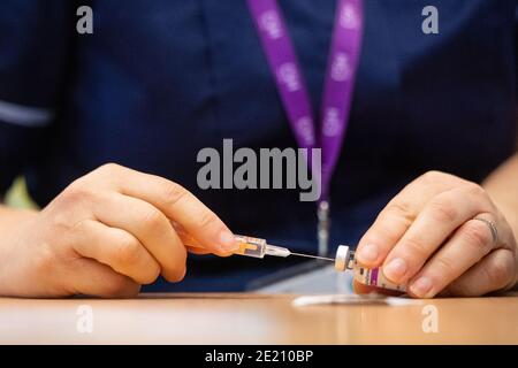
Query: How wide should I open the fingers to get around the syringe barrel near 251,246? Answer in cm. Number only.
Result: 1.1
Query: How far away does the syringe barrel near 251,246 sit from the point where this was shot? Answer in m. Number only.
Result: 0.751
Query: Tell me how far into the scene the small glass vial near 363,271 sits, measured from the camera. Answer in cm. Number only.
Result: 73.6
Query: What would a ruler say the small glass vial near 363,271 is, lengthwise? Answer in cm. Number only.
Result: 4.1
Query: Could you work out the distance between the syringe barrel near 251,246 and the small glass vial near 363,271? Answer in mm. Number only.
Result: 63
